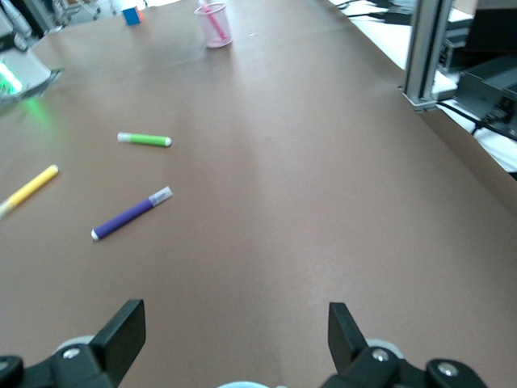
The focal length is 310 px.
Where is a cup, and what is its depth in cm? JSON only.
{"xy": [211, 15], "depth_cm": 87.1}
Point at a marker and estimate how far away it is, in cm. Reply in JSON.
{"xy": [158, 197], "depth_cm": 49.6}
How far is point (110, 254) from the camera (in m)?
0.44
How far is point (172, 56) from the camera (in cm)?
95.2
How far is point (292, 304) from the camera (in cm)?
34.4
